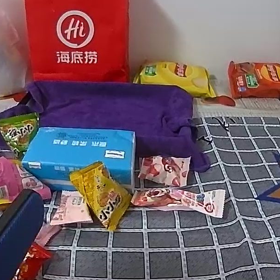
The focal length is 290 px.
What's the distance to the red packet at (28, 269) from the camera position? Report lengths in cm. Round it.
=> Estimated at 25 cm.
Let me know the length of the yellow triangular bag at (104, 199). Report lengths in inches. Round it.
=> Maybe 3 in.
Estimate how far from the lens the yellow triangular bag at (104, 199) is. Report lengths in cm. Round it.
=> I'd say 33 cm.
